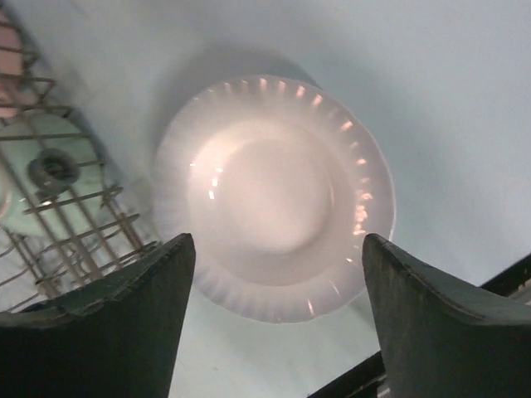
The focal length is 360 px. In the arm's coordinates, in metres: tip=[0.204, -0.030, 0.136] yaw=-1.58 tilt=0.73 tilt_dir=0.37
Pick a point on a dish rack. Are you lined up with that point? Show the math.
Dish rack: pixel (3, 269)
Where the gripper would land if it went straight down: (331, 189)
Gap right in the image: about -0.374 m
Gap up in the image: about -0.110 m
Image right, in the arm's axes = (cos(yaw), sin(yaw)) = (cos(-1.58), sin(-1.58)) = (-0.009, -1.000)
Image up, in the arm's axes = (-sin(yaw), cos(yaw)) = (1.000, -0.009)
Move = gap right * image right + gap up * image up = -0.374 * (-0.009, -1.000) + (-0.110) * (1.000, -0.009) = (-0.107, 0.375) m
Target = tip + move = (0.204, -0.030) + (-0.107, 0.375) = (0.097, 0.345) m
Distance to move = sqrt((-0.107)^2 + 0.375^2) = 0.390 m
Lined up (within 0.02 m)? 0.390 >= 0.02, so no
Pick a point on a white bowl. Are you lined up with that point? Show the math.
White bowl: pixel (275, 186)
Where the gripper would land if it went straight down: (331, 189)
Gap right in the image: about -0.045 m
Gap up in the image: about 0.001 m
Image right, in the arm's axes = (cos(yaw), sin(yaw)) = (cos(-1.58), sin(-1.58)) = (-0.009, -1.000)
Image up, in the arm's axes = (-sin(yaw), cos(yaw)) = (1.000, -0.009)
Move = gap right * image right + gap up * image up = -0.045 * (-0.009, -1.000) + 0.001 * (1.000, -0.009) = (0.001, 0.045) m
Target = tip + move = (0.204, -0.030) + (0.001, 0.045) = (0.205, 0.015) m
Distance to move = sqrt(0.001^2 + 0.045^2) = 0.045 m
Lined up (within 0.02 m)? 0.045 >= 0.02, so no
